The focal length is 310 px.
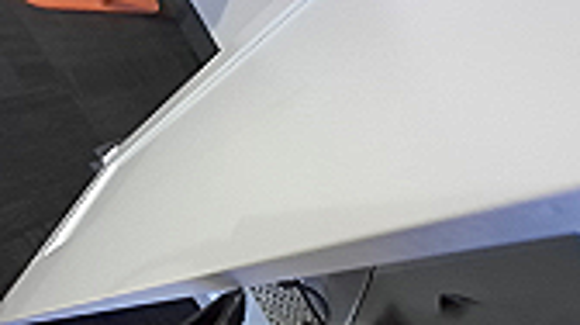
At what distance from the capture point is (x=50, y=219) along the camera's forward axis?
652 mm

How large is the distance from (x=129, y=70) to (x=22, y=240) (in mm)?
539

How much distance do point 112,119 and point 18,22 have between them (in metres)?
0.283

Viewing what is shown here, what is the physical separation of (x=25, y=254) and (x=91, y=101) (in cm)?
38.9

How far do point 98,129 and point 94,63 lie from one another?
0.654 ft

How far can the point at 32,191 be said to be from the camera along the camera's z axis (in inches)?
25.36

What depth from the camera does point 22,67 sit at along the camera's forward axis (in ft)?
2.269

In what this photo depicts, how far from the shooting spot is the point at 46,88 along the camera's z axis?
71.7 centimetres

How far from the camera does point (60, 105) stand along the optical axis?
2.389ft

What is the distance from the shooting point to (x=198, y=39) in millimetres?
1243

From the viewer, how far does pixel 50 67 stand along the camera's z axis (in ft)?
2.421

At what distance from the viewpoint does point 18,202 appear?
622 millimetres

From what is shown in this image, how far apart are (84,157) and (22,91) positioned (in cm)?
18.2

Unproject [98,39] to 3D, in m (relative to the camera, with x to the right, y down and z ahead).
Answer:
(-0.532, -0.373, 0.875)

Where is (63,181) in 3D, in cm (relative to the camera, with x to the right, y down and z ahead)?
(-49.9, 2.3, 69.3)

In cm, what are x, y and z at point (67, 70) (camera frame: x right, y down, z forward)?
(-54.5, -25.0, 76.8)

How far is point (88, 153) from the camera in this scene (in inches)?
29.50
